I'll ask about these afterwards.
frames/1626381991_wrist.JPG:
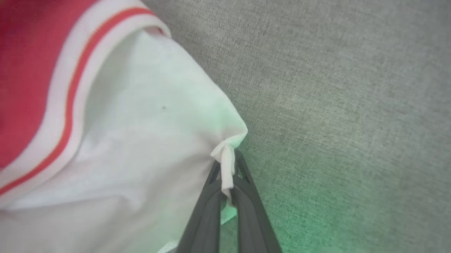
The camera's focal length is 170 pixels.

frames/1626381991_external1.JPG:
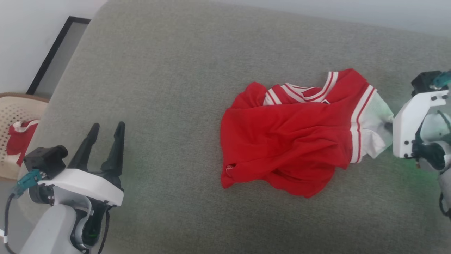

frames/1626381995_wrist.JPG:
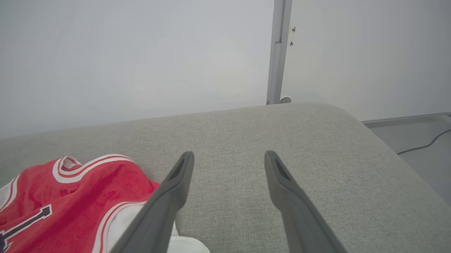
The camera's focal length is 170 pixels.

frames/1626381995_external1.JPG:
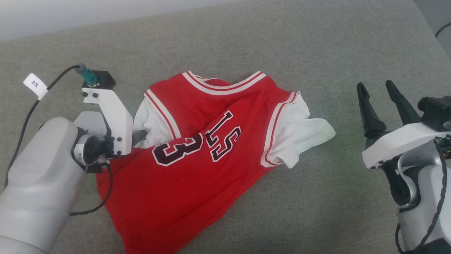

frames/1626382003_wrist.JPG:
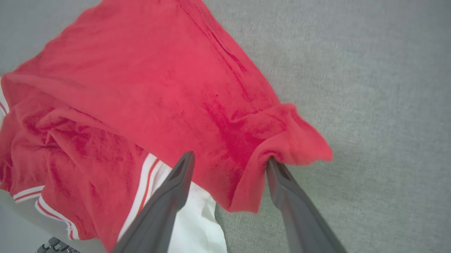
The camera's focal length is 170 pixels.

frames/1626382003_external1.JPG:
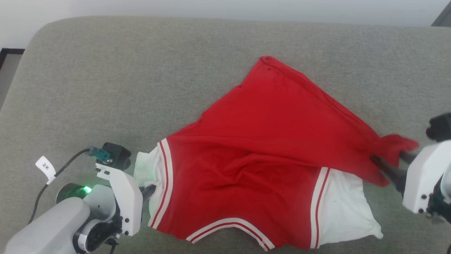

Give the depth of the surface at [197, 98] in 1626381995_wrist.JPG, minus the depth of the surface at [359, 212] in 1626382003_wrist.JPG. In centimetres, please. 40.3
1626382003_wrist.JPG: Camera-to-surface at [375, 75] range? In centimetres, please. 16.7
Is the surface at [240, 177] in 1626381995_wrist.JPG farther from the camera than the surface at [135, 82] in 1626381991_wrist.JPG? Yes.
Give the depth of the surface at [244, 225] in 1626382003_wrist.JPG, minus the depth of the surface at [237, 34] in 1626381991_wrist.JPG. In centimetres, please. 7.1
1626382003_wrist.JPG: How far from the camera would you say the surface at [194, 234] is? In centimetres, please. 16.4
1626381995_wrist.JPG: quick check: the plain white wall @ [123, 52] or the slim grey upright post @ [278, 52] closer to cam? plain white wall
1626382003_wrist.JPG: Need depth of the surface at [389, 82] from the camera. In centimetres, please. 16.4
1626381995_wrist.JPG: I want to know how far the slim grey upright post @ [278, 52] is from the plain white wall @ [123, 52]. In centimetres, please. 45.3
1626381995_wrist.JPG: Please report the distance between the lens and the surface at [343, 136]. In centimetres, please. 31.6
